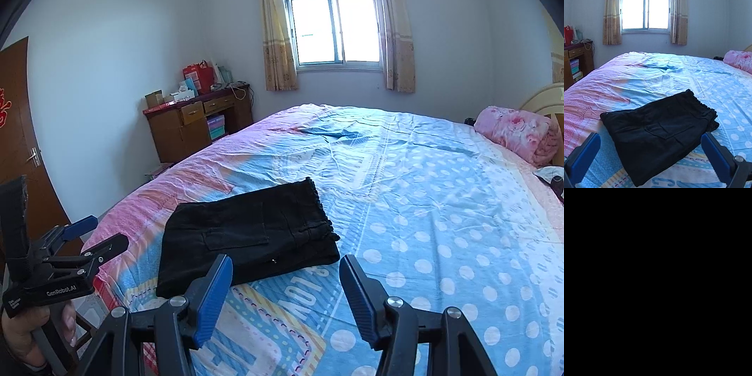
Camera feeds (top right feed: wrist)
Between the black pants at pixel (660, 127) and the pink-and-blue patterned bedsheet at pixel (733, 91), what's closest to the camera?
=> the black pants
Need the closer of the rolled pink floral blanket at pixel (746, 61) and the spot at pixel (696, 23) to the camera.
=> the rolled pink floral blanket at pixel (746, 61)
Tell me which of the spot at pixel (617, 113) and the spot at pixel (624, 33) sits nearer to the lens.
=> the spot at pixel (617, 113)
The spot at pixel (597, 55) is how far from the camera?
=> approximately 2.25m
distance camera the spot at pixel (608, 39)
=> approximately 2.03m
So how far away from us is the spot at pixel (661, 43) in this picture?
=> approximately 2.21m
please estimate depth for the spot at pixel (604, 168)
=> approximately 0.22m
